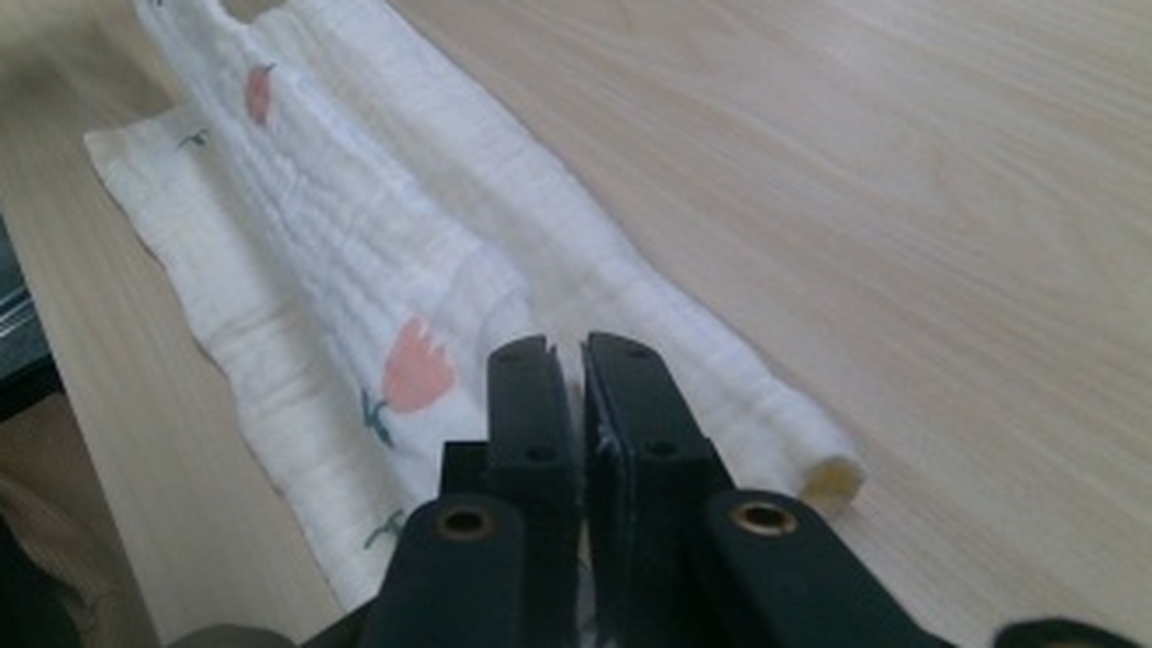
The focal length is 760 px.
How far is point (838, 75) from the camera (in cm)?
25.1
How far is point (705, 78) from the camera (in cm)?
26.4
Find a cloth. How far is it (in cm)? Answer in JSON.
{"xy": [379, 239], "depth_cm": 18.3}
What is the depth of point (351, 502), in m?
0.197
